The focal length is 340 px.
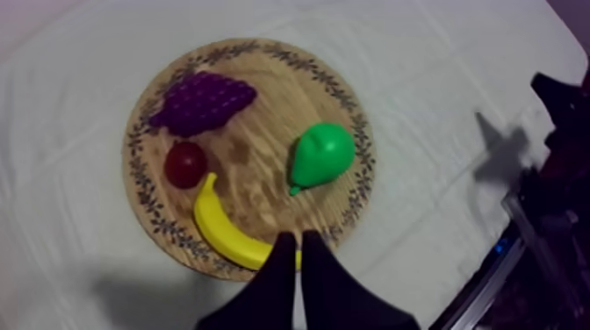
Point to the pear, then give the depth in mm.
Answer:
(321,155), 385 mm

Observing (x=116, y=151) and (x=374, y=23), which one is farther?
(x=374, y=23)

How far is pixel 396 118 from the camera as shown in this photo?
48.8 cm

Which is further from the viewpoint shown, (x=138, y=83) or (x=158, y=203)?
(x=138, y=83)

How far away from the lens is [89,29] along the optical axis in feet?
1.420

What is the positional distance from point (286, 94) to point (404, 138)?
0.599 ft

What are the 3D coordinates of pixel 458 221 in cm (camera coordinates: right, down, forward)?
(24.5, 8.0, 46.1)

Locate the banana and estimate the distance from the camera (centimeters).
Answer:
(221, 230), 35.9 centimeters

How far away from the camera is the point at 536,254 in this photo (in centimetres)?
45.7

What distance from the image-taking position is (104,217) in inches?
14.84

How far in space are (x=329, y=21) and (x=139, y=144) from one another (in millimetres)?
347

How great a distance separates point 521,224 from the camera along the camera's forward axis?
0.467 m

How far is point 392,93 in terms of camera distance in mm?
499

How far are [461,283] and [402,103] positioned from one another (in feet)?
0.946

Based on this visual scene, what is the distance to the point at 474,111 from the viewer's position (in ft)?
1.726

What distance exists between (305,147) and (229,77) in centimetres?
13.0

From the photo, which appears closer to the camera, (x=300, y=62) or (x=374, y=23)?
(x=300, y=62)

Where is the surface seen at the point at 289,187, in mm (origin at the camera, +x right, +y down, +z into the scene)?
(-7, 25, 427)

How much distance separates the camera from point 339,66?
1.618 feet
